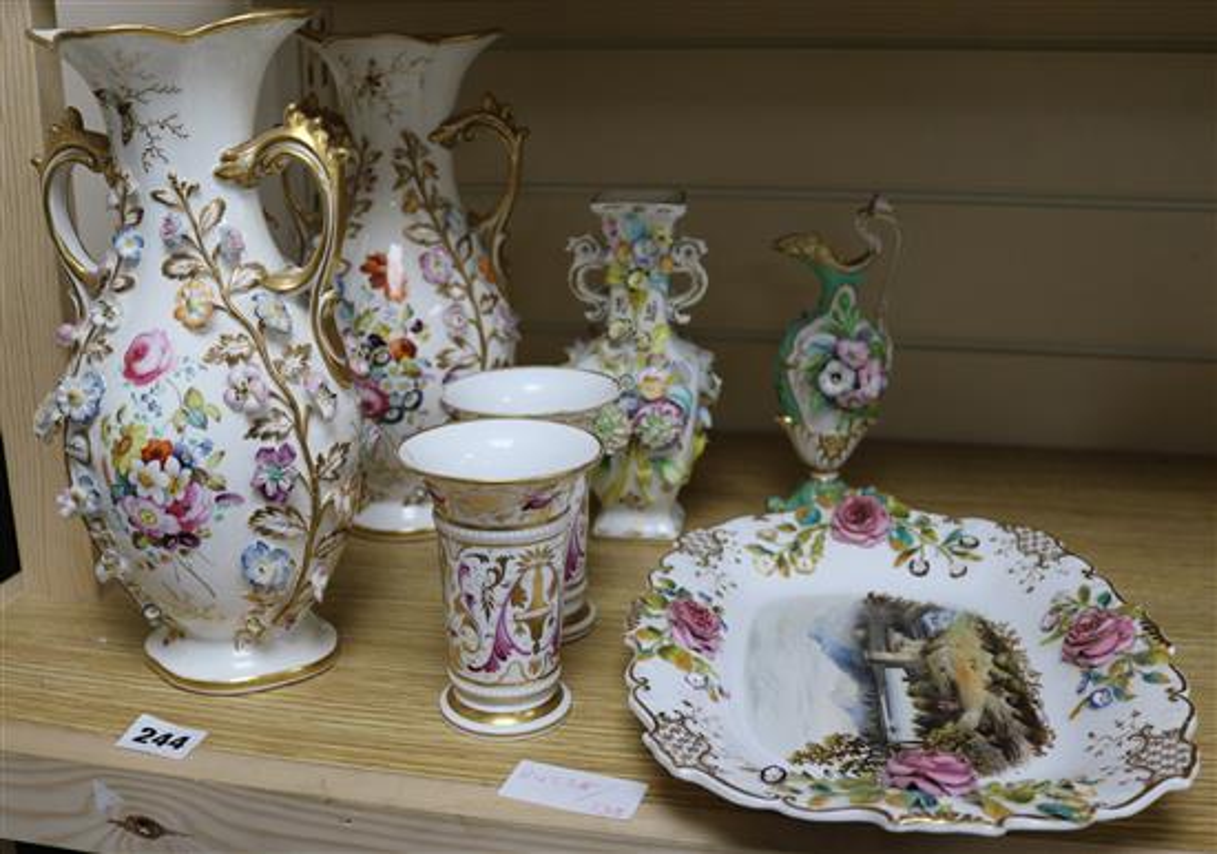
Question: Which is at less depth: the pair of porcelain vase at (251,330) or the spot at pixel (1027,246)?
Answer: the pair of porcelain vase at (251,330)

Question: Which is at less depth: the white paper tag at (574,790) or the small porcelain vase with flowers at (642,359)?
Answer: the white paper tag

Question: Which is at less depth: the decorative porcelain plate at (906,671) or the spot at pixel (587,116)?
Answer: the decorative porcelain plate at (906,671)

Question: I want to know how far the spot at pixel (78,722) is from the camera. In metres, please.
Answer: 0.750 m

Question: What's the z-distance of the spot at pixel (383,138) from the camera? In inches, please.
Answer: 34.7 in

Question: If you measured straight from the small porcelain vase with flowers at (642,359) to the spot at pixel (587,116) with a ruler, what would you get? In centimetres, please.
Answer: 21.6 cm

